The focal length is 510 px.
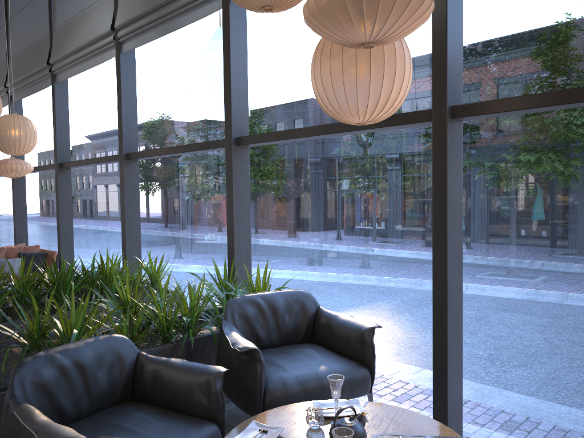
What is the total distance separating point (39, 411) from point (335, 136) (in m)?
2.62

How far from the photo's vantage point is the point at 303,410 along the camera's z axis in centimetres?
255

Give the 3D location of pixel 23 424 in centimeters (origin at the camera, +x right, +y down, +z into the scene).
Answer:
(-112, 86, 212)

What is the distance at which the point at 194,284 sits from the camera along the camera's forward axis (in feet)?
14.4

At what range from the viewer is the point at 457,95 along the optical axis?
10.2 feet

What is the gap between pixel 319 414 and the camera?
2341 millimetres

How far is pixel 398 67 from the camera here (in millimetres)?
2172

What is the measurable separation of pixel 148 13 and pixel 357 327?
403cm

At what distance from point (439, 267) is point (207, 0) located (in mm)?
3277

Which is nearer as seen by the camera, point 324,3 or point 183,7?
point 324,3

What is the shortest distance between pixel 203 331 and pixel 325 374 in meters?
1.32

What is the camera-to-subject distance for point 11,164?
607cm

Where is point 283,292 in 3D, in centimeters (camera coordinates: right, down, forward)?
(-6, 54, 369)

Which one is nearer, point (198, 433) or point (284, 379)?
point (198, 433)

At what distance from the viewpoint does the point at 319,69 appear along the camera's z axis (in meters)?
2.24

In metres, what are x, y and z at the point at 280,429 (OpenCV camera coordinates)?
(-0.05, 0.96, 2.31)

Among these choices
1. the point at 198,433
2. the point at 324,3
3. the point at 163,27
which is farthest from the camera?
the point at 163,27

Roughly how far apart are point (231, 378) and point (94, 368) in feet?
2.57

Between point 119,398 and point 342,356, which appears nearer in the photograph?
point 119,398

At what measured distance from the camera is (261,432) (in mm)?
2319

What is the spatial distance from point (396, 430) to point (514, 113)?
1.83m

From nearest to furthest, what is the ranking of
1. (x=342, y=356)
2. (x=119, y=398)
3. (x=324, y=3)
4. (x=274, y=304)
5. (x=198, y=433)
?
(x=324, y=3) → (x=198, y=433) → (x=119, y=398) → (x=342, y=356) → (x=274, y=304)

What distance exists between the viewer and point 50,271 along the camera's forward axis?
4.50 m
